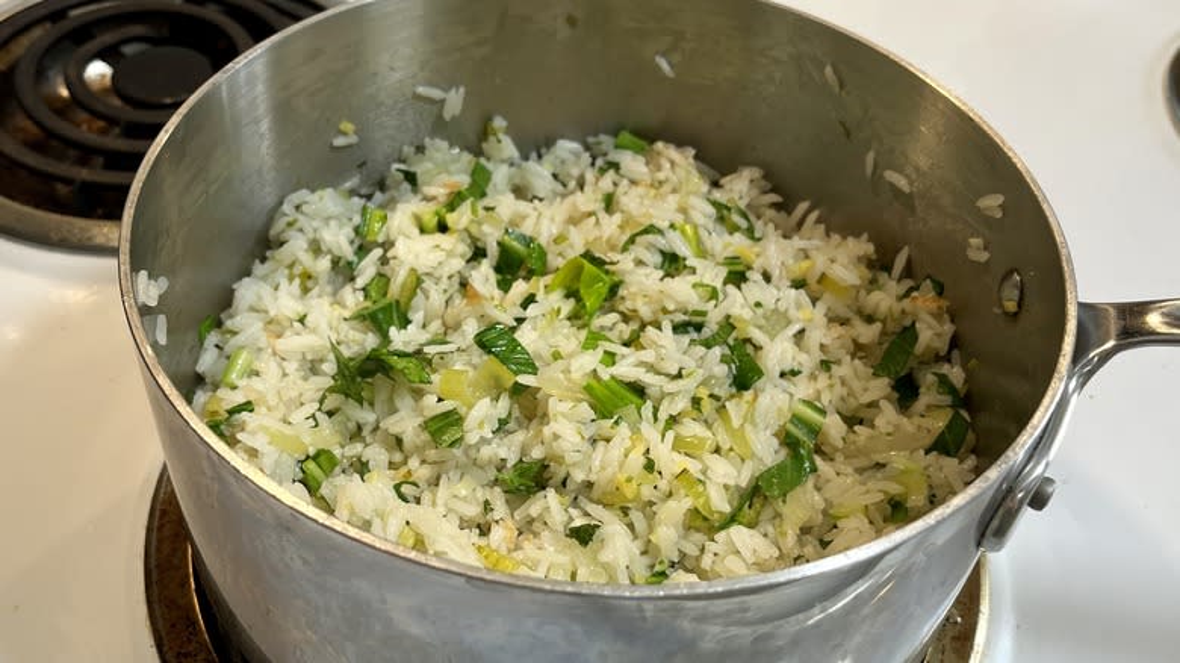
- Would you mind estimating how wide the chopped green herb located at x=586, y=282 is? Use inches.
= 0.4
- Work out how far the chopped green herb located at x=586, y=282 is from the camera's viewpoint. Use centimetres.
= 37.7
